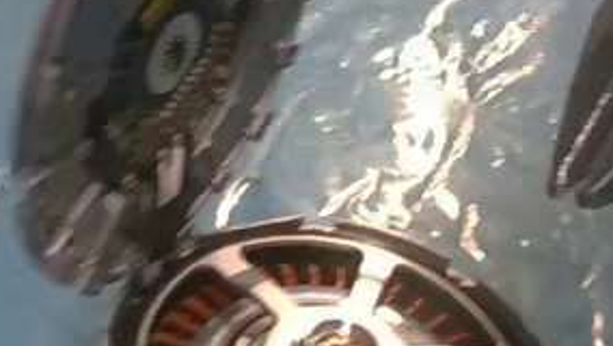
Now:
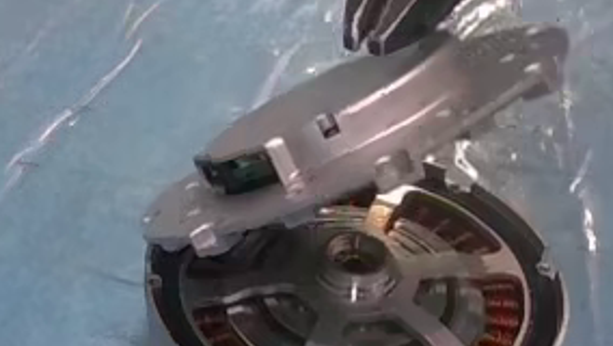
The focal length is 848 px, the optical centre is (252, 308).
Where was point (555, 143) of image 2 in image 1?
[571, 233]
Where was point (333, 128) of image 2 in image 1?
moved
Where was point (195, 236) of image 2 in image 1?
moved
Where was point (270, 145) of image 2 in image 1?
moved
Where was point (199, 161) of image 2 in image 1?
moved
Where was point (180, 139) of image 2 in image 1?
hidden
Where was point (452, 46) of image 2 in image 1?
moved
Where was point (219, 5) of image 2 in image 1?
hidden
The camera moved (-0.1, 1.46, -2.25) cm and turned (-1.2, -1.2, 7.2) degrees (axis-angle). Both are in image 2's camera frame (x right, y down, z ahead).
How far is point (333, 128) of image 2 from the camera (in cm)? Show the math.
Same point in image 1: it moved, so can't triangulate
Depth ≈ 15.6 cm
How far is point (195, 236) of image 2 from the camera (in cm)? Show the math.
Same point in image 1: it moved, so can't triangulate
Depth ≈ 16.8 cm
